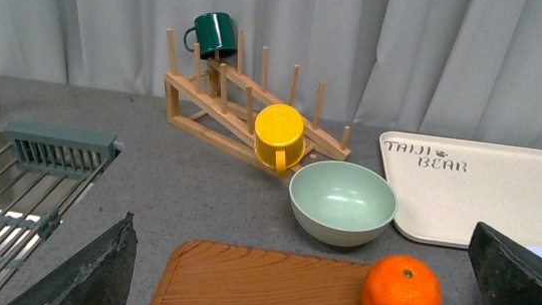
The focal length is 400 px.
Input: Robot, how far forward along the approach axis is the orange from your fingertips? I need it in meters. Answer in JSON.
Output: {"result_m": 0.176}
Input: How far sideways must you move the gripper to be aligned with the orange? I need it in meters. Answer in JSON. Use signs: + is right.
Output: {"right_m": 0.117}
